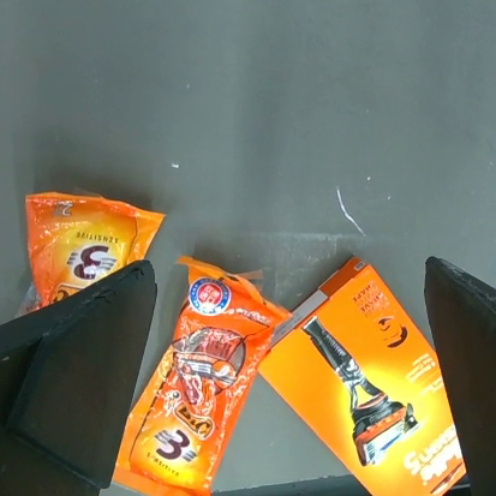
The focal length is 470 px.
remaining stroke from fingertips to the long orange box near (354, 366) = 4 centimeters
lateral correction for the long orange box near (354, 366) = right
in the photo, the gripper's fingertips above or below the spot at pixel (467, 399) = above
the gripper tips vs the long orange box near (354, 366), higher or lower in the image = higher
